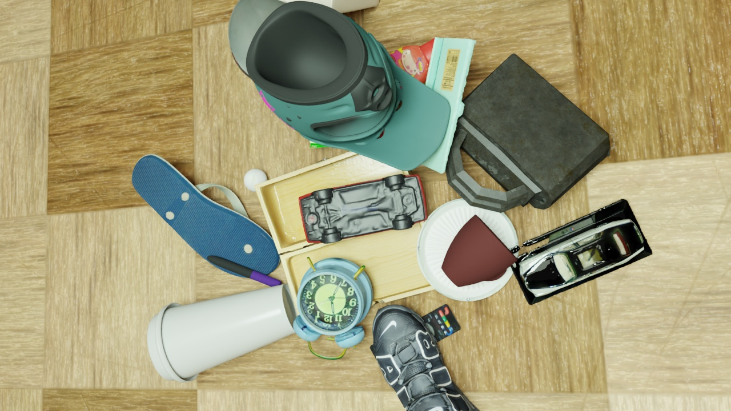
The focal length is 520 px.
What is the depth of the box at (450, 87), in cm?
77.2
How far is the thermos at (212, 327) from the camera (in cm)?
85.7
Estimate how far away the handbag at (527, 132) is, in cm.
77.1
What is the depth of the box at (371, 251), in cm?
84.5
